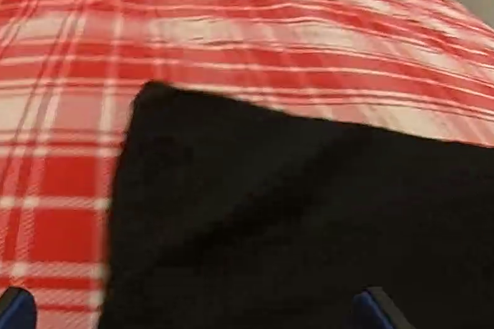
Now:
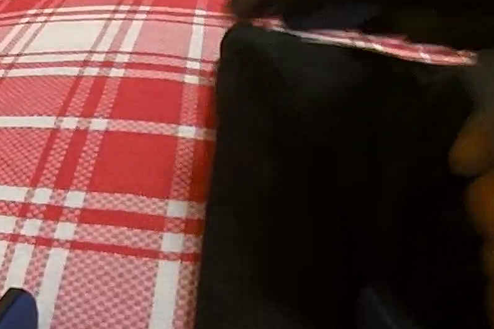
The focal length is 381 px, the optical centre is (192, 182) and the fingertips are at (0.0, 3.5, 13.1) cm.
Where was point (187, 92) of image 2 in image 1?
[102, 166]
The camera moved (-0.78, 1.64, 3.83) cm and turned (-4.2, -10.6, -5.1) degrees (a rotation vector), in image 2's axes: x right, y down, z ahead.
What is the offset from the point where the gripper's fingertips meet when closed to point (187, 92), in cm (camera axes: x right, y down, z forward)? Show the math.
Same point in image 1: (102, 166)
Lens distortion: small
Corrected for the turn = (102, 166) rotated by (4.2, 10.6, 5.1) degrees = (177, 134)
Shift in y = 134 - 92 = 42 px
Pixels from centre = 134 - 182 = -48 px
Depth = (focal length · move down - pixels from centre · move ahead) / shift = (381 · 1.64 - (-48) · 3.83) / 42 = (624.84 - (-183.84)) / 42 = 808.68 / 42 = 19.3 cm
Right of the camera ≈ -0.2 cm
Down from the camera ≈ -4.7 cm
From the fingertips = (right, down, depth) - fingertips = (-0.2, -4.7, 19.3) - (0.0, 3.5, 13.1) = (-0.2, -8.2, 6.2) cm
Between the fingers? no
